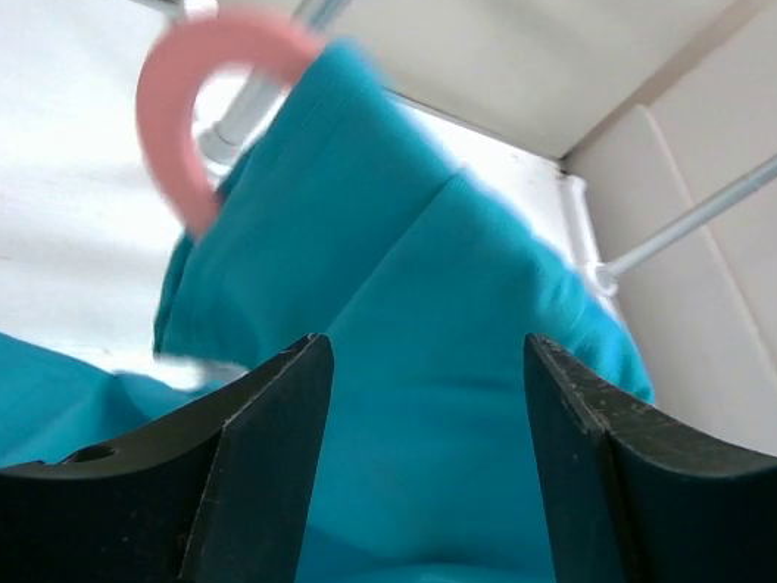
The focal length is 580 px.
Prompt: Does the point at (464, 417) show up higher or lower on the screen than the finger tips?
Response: lower

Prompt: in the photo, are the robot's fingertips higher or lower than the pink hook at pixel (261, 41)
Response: lower

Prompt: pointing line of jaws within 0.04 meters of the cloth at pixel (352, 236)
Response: yes

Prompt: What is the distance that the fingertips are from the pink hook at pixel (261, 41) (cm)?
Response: 9.5

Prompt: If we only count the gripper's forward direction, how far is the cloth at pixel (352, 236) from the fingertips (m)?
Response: 0.041

